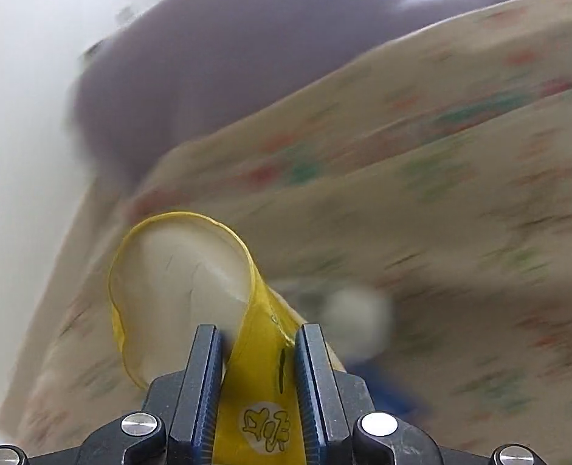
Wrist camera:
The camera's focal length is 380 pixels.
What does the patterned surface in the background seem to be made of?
Fabric
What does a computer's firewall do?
Filters network traffic
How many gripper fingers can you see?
Two
what is distance of the point at <537, 65> to the camera
(Unit: cm) Round it. Number only.
22
i need the depth for the yellow cup at pixel <258, 391>
(Unit: cm) Round it. Number only.
11
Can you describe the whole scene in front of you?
My two dark gripper fingers are at a yellow cup-like item with a pale inside and a small printed design on its side. Behind it is a blurry cream cloth with a colourful pattern, with a purplish shape at the top and a pale area on the left. A small whitish object and something blue are also blurred behind the yellow item.
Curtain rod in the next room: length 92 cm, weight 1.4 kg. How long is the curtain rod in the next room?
92 cm
